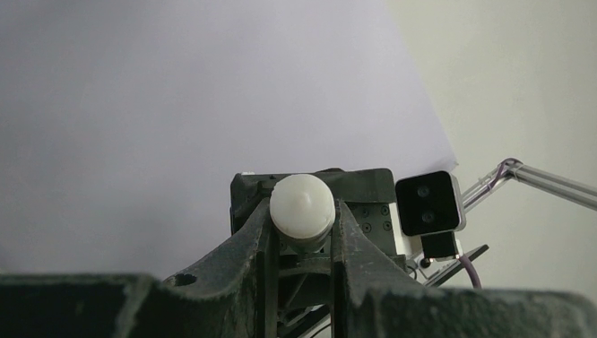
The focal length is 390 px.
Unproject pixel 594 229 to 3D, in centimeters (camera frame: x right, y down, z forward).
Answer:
(99.8, 20.6, 122.9)

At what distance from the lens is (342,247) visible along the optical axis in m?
0.095

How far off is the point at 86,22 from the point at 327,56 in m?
0.435

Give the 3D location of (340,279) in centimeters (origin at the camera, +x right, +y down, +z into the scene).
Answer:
(0.9, 2.3, 8.2)

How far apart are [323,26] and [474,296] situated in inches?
31.47

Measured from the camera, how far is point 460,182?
1.037 metres

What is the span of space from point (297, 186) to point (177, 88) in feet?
2.203

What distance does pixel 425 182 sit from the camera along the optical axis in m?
0.269

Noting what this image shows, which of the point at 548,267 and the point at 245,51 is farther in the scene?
the point at 548,267

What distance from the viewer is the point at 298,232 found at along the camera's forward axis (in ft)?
0.372

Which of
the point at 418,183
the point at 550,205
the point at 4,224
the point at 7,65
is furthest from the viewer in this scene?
the point at 550,205

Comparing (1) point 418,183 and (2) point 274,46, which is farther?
(2) point 274,46

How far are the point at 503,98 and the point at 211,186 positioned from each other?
0.794m

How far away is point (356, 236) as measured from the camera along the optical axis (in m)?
0.104

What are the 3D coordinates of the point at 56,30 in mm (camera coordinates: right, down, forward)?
(-401, -231, 660)

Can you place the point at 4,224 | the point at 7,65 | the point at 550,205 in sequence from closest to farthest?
the point at 7,65 < the point at 4,224 < the point at 550,205

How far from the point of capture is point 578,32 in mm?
1016

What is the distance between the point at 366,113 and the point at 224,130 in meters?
0.310

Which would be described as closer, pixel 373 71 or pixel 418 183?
pixel 418 183

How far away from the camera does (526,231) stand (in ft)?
3.785

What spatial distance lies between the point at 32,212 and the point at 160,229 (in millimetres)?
218

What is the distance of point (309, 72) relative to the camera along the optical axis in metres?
0.791

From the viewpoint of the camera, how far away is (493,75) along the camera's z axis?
980 mm
